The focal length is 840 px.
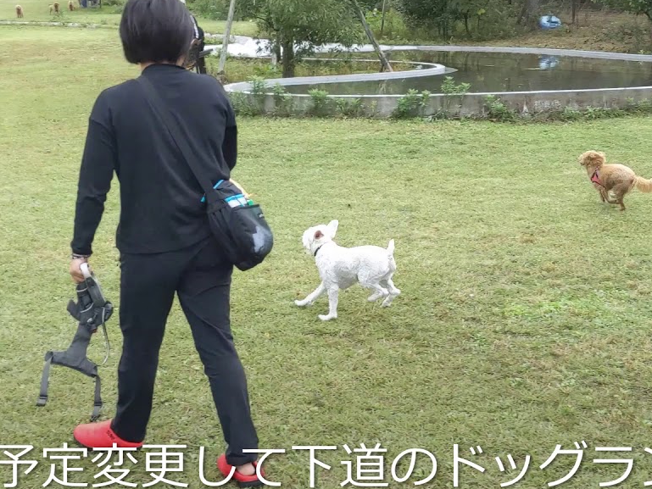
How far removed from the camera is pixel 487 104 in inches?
375

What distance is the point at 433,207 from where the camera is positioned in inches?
250

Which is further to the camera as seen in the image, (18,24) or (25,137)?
(18,24)

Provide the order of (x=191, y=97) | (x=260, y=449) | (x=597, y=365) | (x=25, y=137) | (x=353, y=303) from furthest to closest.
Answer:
1. (x=25, y=137)
2. (x=353, y=303)
3. (x=597, y=365)
4. (x=260, y=449)
5. (x=191, y=97)

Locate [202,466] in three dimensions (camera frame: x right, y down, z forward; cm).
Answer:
(-46, 83, 314)

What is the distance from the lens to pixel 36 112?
1060 centimetres

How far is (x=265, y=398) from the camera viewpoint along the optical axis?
363 cm

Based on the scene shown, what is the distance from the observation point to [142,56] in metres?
2.65

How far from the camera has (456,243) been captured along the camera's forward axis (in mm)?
5529

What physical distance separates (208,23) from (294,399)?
22.8 metres

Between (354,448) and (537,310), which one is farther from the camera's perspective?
(537,310)

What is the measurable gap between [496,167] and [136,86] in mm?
5315

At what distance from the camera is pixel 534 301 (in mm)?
4585

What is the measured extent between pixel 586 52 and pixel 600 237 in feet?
34.0

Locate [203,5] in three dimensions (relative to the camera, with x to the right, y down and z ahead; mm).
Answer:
(-3858, -7503, 26382)

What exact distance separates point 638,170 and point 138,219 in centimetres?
558

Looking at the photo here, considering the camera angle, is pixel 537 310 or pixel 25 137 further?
pixel 25 137

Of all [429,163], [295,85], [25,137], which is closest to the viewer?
[429,163]

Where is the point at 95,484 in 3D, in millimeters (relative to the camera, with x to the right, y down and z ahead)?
(-838, 872, 3061)

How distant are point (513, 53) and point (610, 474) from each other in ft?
44.3

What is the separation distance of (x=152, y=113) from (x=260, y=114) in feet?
24.9

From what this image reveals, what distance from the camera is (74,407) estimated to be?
359 cm

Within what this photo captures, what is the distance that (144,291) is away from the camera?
2719mm
